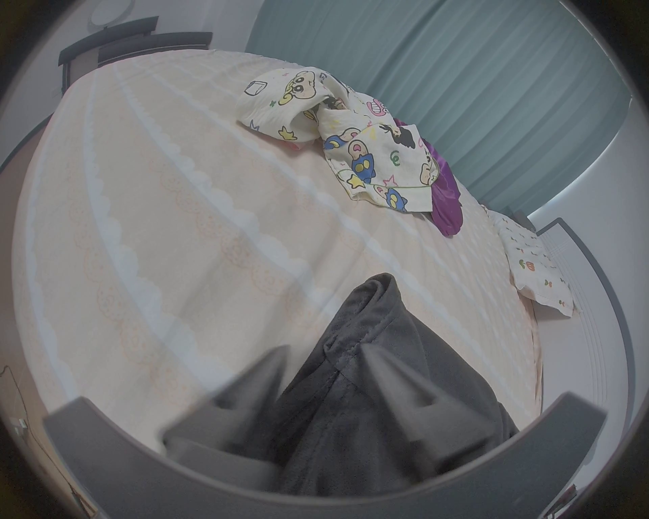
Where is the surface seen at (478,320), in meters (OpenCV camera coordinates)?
(0.232, 0.092, 0.201)

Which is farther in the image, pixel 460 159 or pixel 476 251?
pixel 460 159

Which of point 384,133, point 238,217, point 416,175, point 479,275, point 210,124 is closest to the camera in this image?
point 238,217

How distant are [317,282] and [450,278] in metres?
0.200

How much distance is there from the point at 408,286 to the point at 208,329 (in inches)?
6.56

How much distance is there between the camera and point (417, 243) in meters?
0.209

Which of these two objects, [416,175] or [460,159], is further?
[460,159]

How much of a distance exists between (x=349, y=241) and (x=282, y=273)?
0.069m

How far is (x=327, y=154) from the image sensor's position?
0.669ft

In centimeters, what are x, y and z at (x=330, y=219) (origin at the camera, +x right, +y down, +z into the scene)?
(0.6, -3.6, 15.5)

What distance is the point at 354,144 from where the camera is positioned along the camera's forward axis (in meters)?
0.187

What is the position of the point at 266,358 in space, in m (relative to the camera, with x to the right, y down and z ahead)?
(-0.031, 0.053, 0.084)

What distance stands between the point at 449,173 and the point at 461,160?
4.035 feet

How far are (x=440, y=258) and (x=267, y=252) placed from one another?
0.230 metres

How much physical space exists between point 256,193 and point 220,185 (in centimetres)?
3.1

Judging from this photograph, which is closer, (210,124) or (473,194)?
(210,124)

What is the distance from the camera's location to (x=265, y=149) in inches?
6.61

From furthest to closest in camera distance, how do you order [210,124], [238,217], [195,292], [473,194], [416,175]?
[473,194], [416,175], [210,124], [238,217], [195,292]

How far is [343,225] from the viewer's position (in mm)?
160

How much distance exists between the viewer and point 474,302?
217 millimetres

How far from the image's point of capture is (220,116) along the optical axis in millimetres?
166

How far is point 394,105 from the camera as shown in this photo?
3.316 ft

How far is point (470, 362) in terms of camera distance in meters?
0.154
